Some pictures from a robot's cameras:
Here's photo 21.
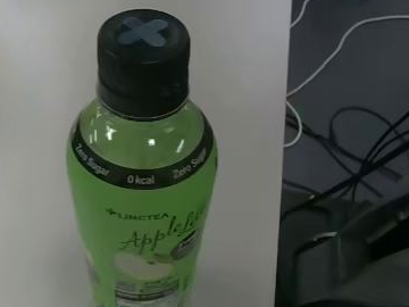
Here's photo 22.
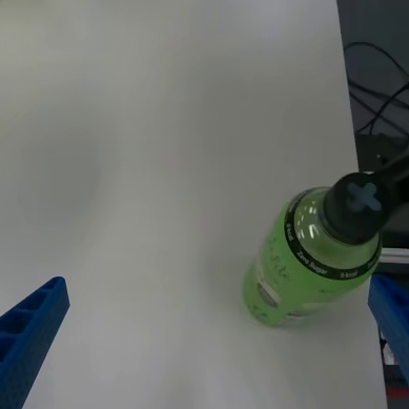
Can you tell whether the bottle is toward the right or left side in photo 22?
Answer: right
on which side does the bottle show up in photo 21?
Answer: left
